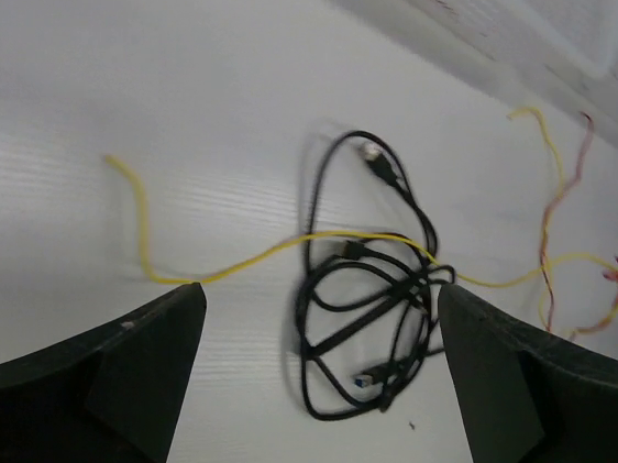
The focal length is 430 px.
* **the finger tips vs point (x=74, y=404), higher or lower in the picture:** Higher.
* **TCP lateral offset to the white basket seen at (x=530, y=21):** 15.8 cm right.
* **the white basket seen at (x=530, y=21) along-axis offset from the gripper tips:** 26.3 cm.
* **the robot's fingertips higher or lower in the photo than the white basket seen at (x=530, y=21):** Lower.
